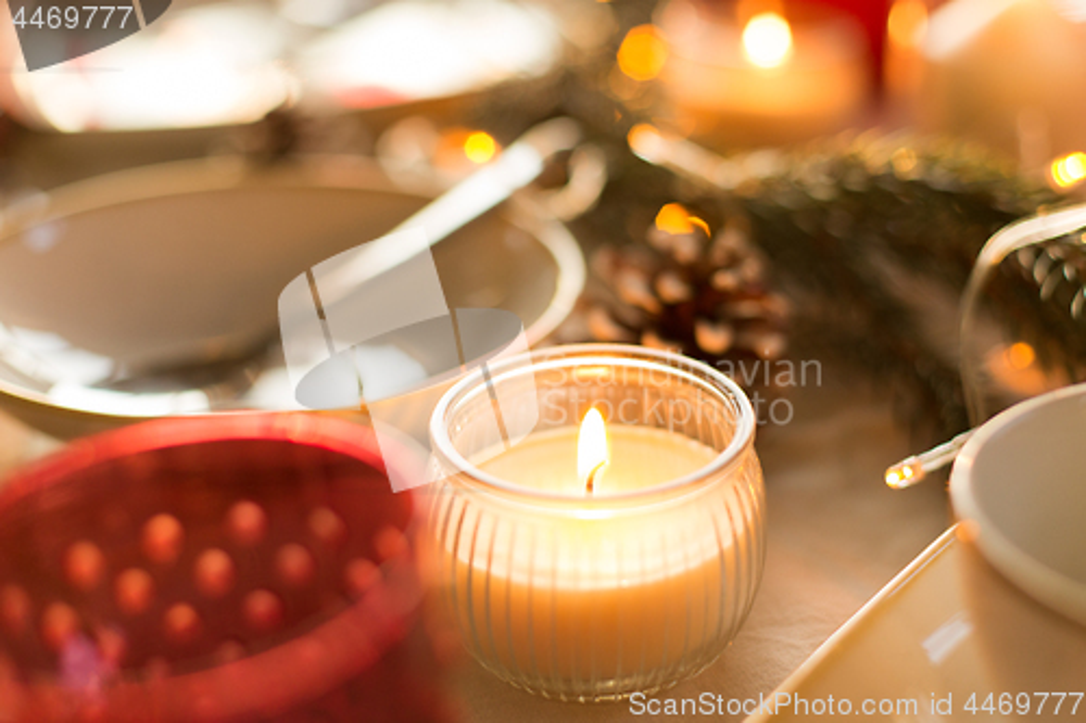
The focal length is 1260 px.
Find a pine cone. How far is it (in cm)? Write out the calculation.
Location: (687, 294)
Opposite edges: (594, 276), (787, 309)
Size in the image = sqrt((787 - 594)**2 + (309 - 276)**2) = 196 px
Physical size ~ 6.3 cm
Distance from the camera = focal length * physical size / size in the image = 1260 * 6.3 / 196 = 40.5 cm
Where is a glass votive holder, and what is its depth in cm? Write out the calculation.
Location: (609, 537)
Opposite edges: (591, 698), (600, 346)
Size in the image = sqrt((600 - 591)**2 + (698 - 346)**2) = 352 px
Physical size ~ 8.3 cm
Distance from the camera = focal length * physical size / size in the image = 1260 * 8.3 / 352 = 29.7 cm
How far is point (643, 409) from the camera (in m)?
0.344
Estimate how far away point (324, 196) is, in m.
0.453
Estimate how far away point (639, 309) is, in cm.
40.7
